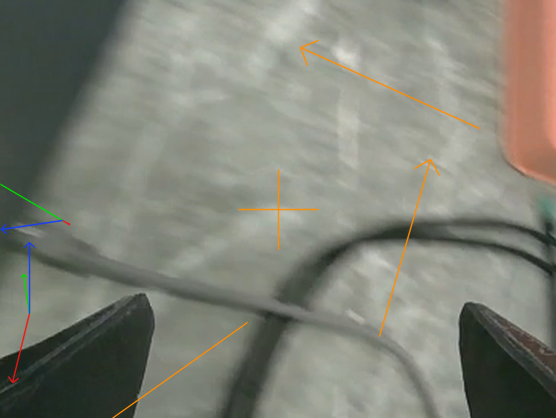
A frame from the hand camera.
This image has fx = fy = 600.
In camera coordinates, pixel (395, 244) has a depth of 375 millimetres.
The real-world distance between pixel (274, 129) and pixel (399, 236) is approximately 106 millimetres.
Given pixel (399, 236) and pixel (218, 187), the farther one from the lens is pixel (399, 236).
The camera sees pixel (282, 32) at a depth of 353 millimetres.
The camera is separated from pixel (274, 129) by 339 millimetres.
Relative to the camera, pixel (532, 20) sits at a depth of 457 millimetres.
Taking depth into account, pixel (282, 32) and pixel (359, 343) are 186 millimetres apart.
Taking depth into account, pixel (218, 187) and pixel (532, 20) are 301 millimetres apart.
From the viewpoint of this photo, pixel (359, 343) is 347 millimetres away.
